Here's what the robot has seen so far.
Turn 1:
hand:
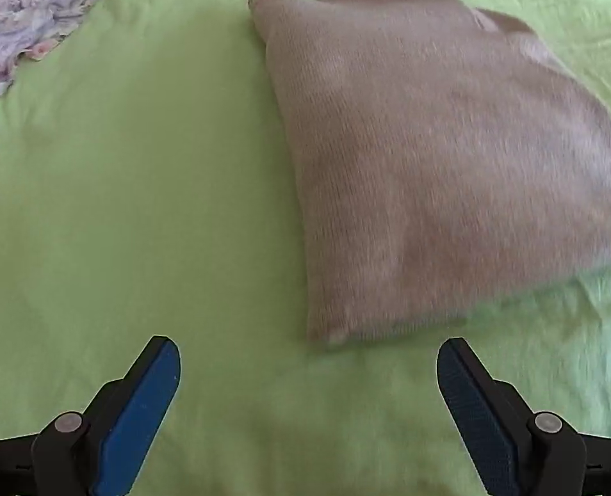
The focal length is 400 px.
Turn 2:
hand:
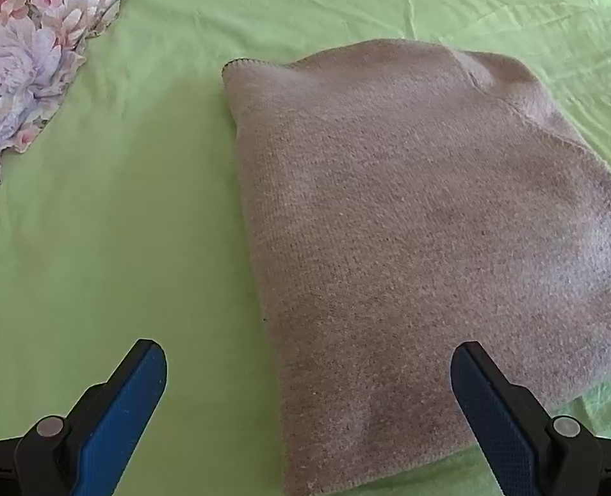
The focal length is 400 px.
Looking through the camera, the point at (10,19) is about 34.9 cm away.
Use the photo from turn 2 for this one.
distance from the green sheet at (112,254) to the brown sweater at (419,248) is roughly 21.7 cm
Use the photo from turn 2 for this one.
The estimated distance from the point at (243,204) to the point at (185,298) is 7.3 cm.
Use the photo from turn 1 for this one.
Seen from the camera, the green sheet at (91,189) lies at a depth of 23.8 cm.
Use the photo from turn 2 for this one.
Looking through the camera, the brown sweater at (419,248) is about 18.1 cm away.
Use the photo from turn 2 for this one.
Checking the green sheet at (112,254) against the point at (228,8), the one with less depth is the green sheet at (112,254).
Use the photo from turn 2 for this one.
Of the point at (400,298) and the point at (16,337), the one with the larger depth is the point at (16,337).
